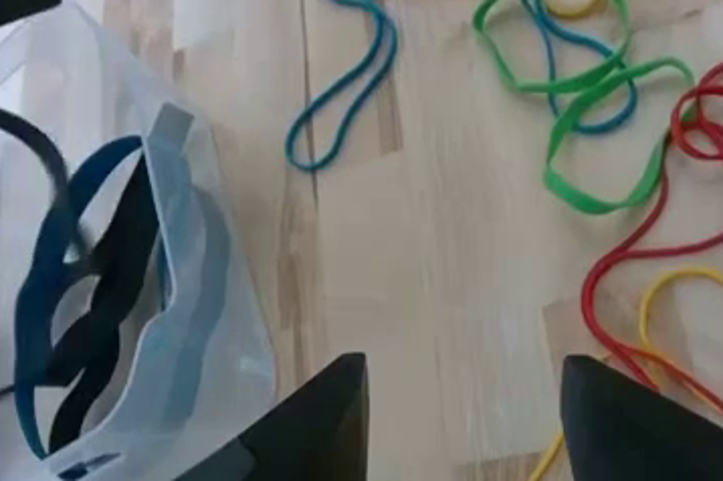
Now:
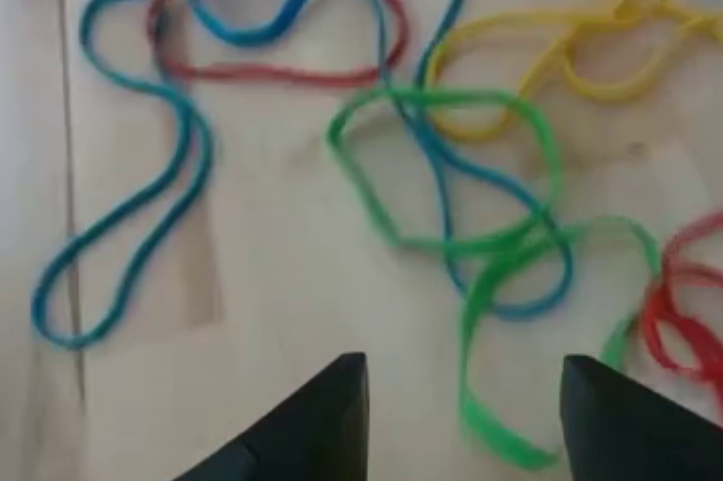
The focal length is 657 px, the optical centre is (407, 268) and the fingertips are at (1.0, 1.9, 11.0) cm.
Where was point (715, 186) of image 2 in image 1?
out of view
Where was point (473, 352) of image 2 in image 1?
[560, 154]
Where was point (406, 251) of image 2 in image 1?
[523, 97]
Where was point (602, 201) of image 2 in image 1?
[662, 51]
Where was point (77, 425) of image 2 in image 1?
[313, 218]
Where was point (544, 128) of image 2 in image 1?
[624, 3]
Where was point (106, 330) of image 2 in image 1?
[329, 159]
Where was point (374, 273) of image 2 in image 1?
[500, 111]
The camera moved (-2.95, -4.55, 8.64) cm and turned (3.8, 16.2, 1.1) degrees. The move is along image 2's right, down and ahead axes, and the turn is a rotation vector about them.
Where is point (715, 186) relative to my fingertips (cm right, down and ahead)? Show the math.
In image 1: out of view, so can't triangulate
Depth by eye ~ 16.4 cm
Right of the camera = (x - centre x) * depth / focal length = (715 - 407) * 16.4 / 657 = 7.7 cm
Down from the camera = (y - centre y) * depth / focal length = (186 - 268) * 16.4 / 657 = -2.0 cm
From the fingertips = (right, down, depth) - fingertips = (7.7, -2.0, 16.4) - (1.0, 1.9, 11.0) = (6.7, -3.9, 5.4) cm
If I closed now, would that point be between the fingertips? no
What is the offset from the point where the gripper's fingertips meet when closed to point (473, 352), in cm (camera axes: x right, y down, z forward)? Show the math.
In image 1: (560, 154)
Lens distortion: small
With the camera's turn undone = (560, 154) rotated by (-3.8, -16.2, -1.1) degrees = (369, 200)
Parallax in y = 200 - 352 = -152 px
Pixels from centre = 200 - 268 = -68 px
Depth = (focal length * move down - pixels from centre * move ahead) / parallax = (657 * (-4.55) - (-68) * 8.64) / (-152) = (-2989.35 - (-587.52)) / (-152) = -2401.83 / (-152) = 15.8 cm
Right of the camera = (x - centre x) * depth / focal length = (473 - 407) * 15.8 / 657 = 1.6 cm
Down from the camera = (y - centre y) * depth / focal length = (352 - 268) * 15.8 / 657 = 2.0 cm
From the fingertips = (right, down, depth) - fingertips = (1.6, 2.0, 15.8) - (1.0, 1.9, 11.0) = (0.6, 0.1, 4.8) cm
If I closed now, would that point be between the fingertips? no
